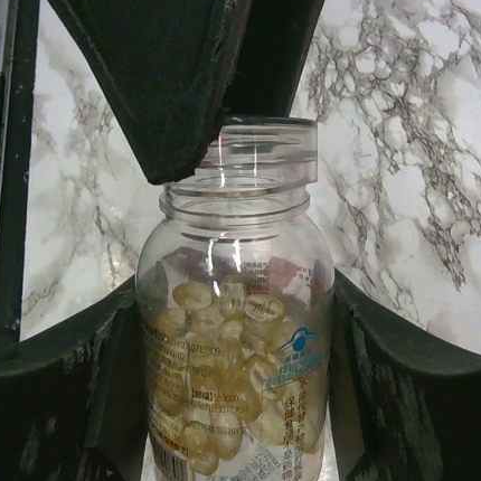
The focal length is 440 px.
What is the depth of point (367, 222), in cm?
40.6
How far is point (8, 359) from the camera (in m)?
0.074
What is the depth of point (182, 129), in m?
0.081
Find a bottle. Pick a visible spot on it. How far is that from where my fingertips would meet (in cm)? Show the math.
Where the fingertips would meet: at (240, 275), depth ≈ 14.9 cm
Bottle: at (236, 275), depth ≈ 9.3 cm
Forward = object depth - fingertip depth = 9.3 - 14.9 = -5.6 cm
Right of the fingertips ≈ 0.2 cm
Down from the fingertips ≈ -0.7 cm
Straight-line distance = sqrt(forward^2 + right^2 + down^2) = sqrt((-5.6)^2 + 0.2^2 + (-0.7)^2) = 5.6 cm
